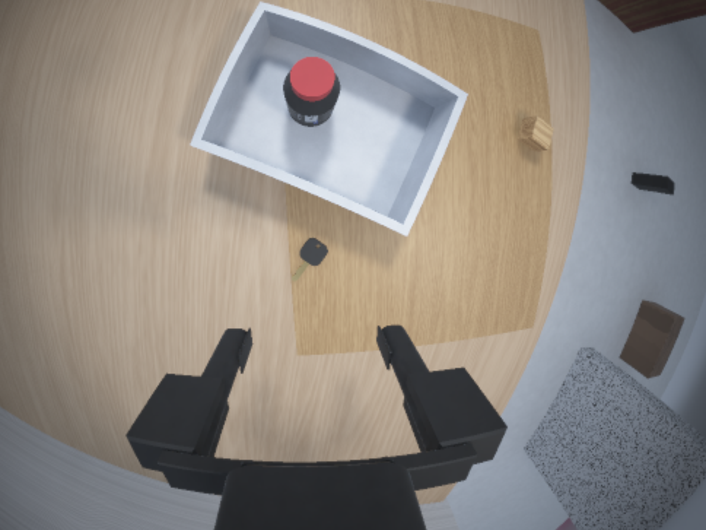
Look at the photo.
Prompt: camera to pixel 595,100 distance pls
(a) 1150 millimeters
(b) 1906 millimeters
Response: (a) 1150 millimeters

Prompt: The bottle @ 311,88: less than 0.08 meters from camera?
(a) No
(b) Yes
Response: (a) No

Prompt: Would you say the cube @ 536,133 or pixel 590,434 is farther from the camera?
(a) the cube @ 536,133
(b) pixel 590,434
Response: (b) pixel 590,434

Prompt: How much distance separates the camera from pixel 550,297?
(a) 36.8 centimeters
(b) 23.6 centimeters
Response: (a) 36.8 centimeters

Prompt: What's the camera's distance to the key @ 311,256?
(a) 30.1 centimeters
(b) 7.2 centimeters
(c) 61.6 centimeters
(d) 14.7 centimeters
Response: (a) 30.1 centimeters

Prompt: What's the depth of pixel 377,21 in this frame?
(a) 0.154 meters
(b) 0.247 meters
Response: (b) 0.247 meters

